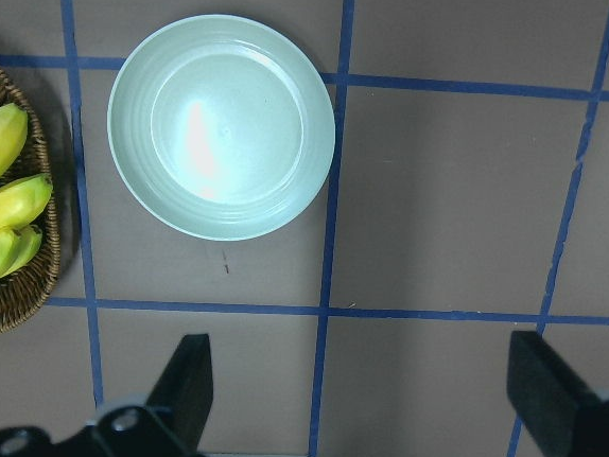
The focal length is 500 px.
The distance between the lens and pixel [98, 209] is 482 mm.
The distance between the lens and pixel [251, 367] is 542 mm.
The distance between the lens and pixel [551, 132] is 464 mm.
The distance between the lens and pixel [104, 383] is 546 mm.
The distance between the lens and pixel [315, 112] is 439 mm.
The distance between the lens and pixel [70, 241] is 493 mm.
